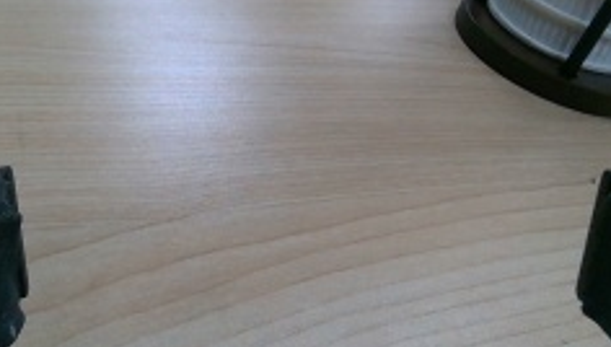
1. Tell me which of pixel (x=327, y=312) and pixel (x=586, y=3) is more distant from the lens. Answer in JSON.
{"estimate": "pixel (x=586, y=3)"}
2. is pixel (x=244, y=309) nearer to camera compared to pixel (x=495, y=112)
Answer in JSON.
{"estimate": true}
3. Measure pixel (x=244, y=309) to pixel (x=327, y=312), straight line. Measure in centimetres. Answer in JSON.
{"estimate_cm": 2.2}
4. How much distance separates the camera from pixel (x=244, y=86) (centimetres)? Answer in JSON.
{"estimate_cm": 21.0}
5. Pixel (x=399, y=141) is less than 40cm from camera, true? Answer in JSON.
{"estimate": true}
